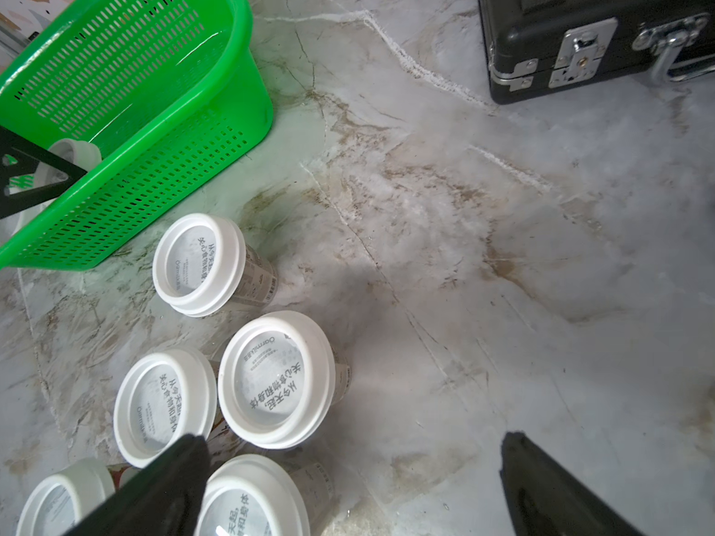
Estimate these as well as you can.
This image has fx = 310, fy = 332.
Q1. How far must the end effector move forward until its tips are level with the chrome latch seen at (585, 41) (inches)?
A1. 6.7

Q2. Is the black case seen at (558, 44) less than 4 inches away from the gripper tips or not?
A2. No.

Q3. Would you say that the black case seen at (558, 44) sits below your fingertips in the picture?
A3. No.

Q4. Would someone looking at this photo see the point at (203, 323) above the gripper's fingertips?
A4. Yes.

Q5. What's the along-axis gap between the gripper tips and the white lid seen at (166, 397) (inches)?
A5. 3.3

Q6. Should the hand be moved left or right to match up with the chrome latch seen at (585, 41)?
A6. right

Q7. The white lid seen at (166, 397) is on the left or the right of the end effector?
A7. left

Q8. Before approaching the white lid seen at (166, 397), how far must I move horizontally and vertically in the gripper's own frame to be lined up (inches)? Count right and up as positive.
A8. (-4.9, -2.8)

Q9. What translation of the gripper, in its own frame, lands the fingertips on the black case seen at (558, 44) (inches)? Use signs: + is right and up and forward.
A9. (5.1, 4.8, 6.9)

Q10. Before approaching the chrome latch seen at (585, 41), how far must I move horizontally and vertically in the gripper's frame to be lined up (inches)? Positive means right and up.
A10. (5.6, 4.8)

